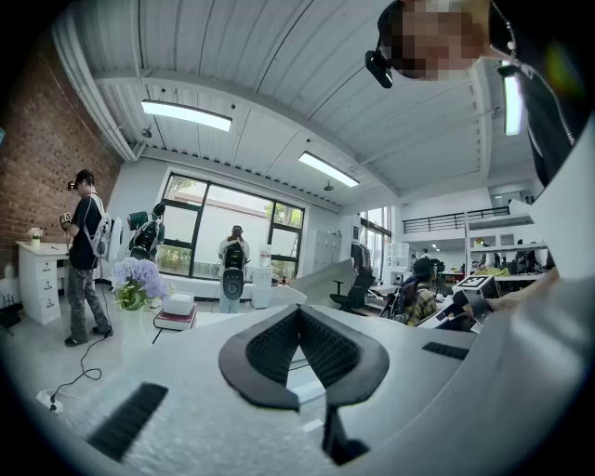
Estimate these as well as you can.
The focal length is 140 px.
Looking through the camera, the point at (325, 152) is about 216 cm away.
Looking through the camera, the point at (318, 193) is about 379 cm away.
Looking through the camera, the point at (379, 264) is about 621 cm away.
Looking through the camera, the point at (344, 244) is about 420 cm away.
